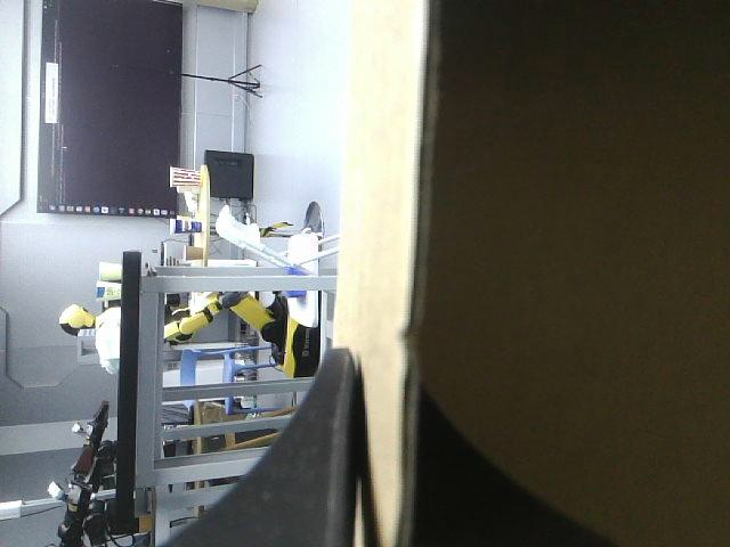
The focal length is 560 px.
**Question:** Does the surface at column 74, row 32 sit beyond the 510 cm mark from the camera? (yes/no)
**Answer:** No.

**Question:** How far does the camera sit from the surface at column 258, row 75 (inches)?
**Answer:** ~170.5 in.

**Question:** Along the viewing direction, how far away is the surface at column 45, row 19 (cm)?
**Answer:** ~385.1 cm.

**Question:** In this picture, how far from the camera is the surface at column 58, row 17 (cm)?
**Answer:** ~388.9 cm.

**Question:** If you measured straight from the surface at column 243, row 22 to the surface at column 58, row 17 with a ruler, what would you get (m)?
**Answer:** ~1.267 m.

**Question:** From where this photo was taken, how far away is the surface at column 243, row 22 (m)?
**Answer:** ~4.378 m.

